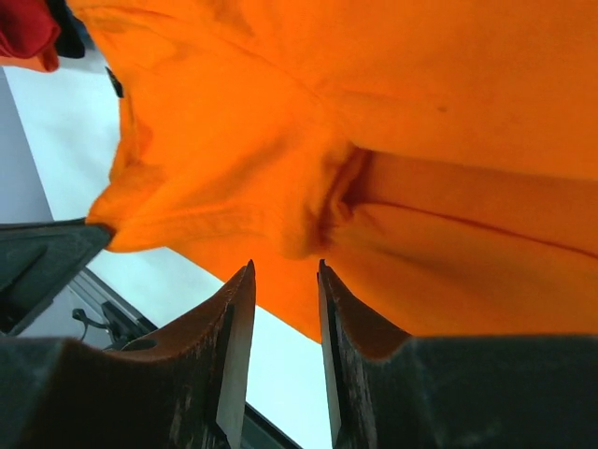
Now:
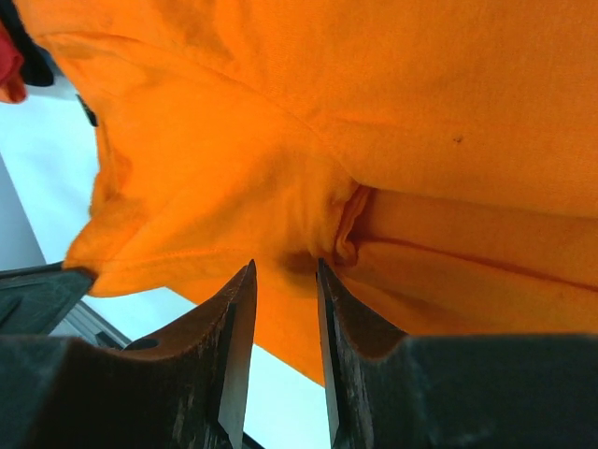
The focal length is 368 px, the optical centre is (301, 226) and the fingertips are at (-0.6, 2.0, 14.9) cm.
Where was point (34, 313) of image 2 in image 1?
[56, 262]
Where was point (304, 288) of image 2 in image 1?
[305, 249]
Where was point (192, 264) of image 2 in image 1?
[204, 220]
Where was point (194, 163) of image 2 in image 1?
[209, 131]
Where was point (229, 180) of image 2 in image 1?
[240, 145]
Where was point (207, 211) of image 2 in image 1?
[221, 172]
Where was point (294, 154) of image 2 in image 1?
[302, 120]
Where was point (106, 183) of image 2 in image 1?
[128, 151]
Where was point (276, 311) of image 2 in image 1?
[277, 272]
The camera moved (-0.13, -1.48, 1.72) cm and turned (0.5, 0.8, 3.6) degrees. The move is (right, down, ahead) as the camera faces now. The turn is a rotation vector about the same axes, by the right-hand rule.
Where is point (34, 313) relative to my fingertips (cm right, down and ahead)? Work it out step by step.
Same point in image 1: (56, 262)
Lens distortion: small
With the camera's turn undone = (56, 262) rotated by (-0.5, -0.8, -3.6) degrees = (51, 281)
Shift in y = 281 - 313 = -32 px
Pixels from centre = 281 - 226 = 55 px
Depth = (focal length * move down - pixels from centre * move ahead) / shift = (368 * (-1.48) - 55 * 1.72) / (-32) = (-544.64 - 94.6) / (-32) = -639.24 / (-32) = 20.0 cm
Right of the camera: about -14.8 cm
Down from the camera: about 4.8 cm
Offset = (right, down, depth) - fingertips = (-14.8, 4.8, 20.0) - (-0.6, 2.0, 14.9) = (-14.2, 2.8, 5.1) cm
Is that point where the fingertips would close? no
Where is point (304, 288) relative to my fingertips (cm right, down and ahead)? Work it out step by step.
Same point in image 1: (305, 249)
Lens distortion: small
With the camera's turn undone = (305, 249) rotated by (-0.5, -0.8, -3.6) degrees = (301, 252)
Shift in y = 252 - 288 = -36 px
Pixels from centre = 252 - 226 = 26 px
Depth = (focal length * move down - pixels from centre * move ahead) / shift = (368 * (-1.48) - 26 * 1.72) / (-36) = (-544.64 - 44.72) / (-36) = -589.36 / (-36) = 16.4 cm
Right of the camera = (x - centre x) * depth / focal length = (304 - 301) * 16.4 / 368 = 0.1 cm
Down from the camera = (y - centre y) * depth / focal length = (288 - 226) * 16.4 / 368 = 2.8 cm
Offset = (right, down, depth) - fingertips = (0.1, 2.8, 16.4) - (-0.6, 2.0, 14.9) = (0.7, 0.8, 1.5) cm
Is that point where the fingertips would close? maybe
